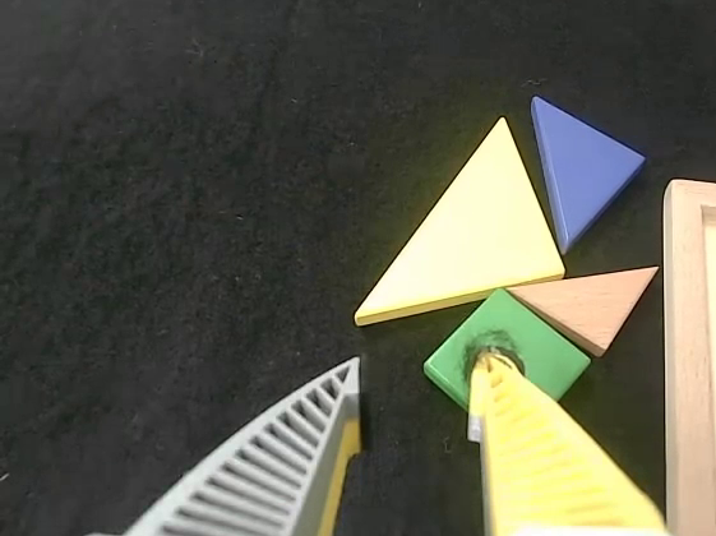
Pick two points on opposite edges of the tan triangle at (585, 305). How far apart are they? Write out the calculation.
Physical size ≈ 2.4 cm
Opposite edges: (582, 277), (592, 353)
Size in the image = √((592 − 582)² + (353 − 277)²) = 77 px
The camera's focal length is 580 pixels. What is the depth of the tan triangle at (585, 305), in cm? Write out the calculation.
Depth = focal length × physical size / size in the image = 580 × 2.4 / 77 = 18.1 cm
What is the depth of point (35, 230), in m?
0.209
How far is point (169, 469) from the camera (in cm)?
16.9
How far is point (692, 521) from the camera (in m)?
0.150
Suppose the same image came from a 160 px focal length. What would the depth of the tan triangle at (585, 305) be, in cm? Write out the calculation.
Depth = focal length × physical size / size in the image = 160 × 2.4 / 77 = 5.0 cm
